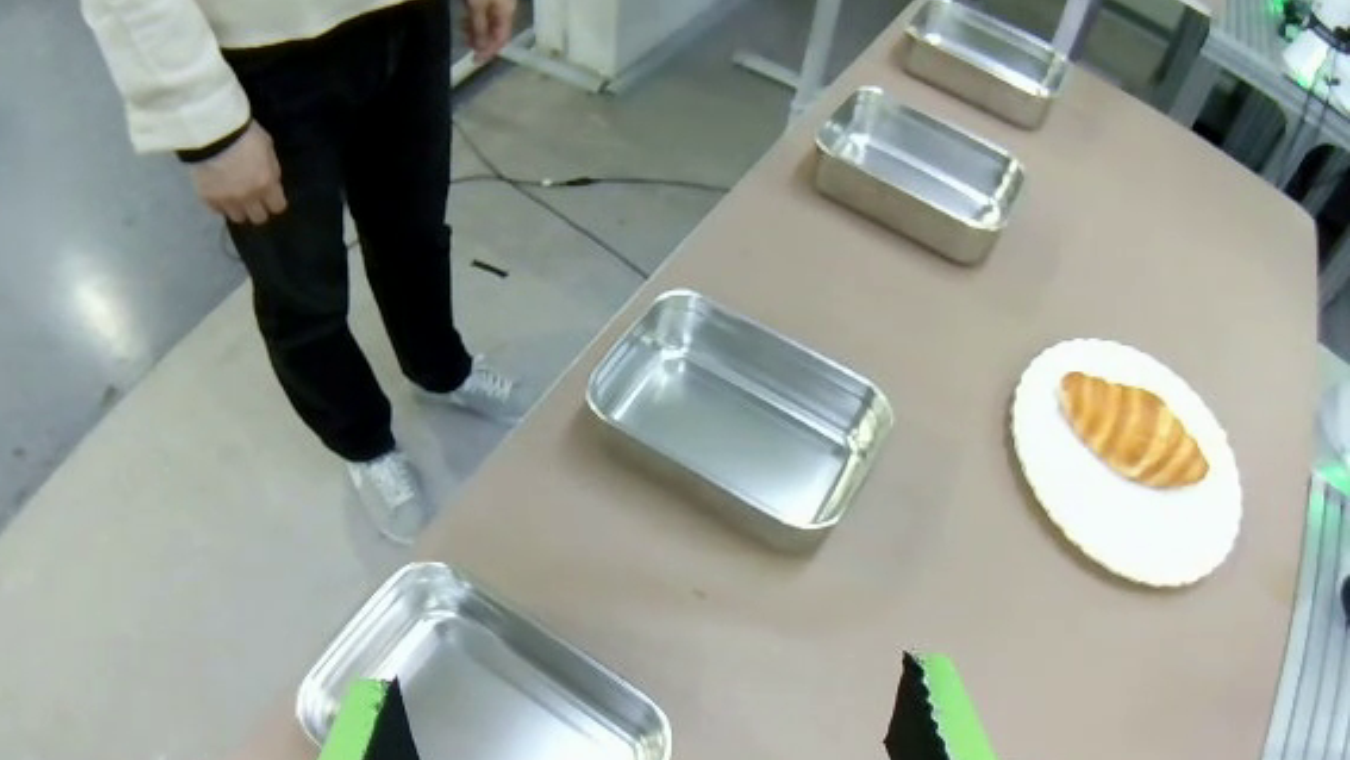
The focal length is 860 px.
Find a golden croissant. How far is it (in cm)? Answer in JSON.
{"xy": [1125, 422], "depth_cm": 57.3}
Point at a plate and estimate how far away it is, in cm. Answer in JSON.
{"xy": [1151, 537], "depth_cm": 54.9}
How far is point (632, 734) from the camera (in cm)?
46.8
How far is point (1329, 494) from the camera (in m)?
0.719
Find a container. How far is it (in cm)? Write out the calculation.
Location: (744, 418)
Edges: (617, 345), (861, 485)
Apparent span = √((861 − 617)² + (485 − 345)²) = 281 px
Real span ≈ 18.7 cm
Distance from the camera = focal length × real span / apparent span = 860 × 18.7 / 281 = 57.2 cm
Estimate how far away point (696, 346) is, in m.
0.608
